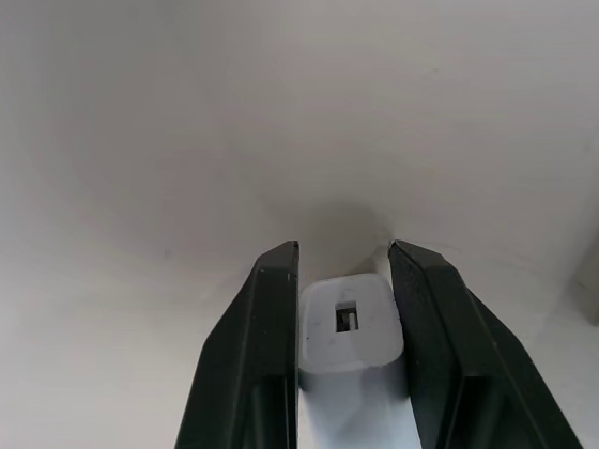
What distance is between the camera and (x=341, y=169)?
0.368 ft

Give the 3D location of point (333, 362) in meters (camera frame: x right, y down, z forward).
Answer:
(0.006, 0.026, 0.079)

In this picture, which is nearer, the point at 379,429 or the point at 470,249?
the point at 379,429

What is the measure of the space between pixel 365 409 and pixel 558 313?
80mm

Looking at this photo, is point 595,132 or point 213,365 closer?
point 213,365

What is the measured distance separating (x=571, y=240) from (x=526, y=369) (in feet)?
0.225

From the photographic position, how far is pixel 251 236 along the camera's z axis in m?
0.121

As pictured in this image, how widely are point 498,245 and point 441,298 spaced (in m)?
0.058

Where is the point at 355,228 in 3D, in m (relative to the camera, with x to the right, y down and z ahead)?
(0.016, 0.001, 0.118)

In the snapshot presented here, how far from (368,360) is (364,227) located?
0.154 ft

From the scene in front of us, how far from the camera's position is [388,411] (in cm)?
8.1

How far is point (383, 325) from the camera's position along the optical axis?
0.085 m

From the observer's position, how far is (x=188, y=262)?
12.7 centimetres

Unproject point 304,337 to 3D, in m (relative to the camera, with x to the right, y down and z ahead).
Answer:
(0.001, 0.023, 0.086)

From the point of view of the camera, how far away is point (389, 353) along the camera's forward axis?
0.079 meters

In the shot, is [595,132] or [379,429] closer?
[379,429]

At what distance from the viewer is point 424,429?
0.073 meters

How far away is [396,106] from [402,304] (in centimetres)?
5.0

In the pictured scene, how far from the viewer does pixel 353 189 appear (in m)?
0.114

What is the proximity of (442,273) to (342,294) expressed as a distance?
0.99 inches

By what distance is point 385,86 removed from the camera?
10.4 centimetres
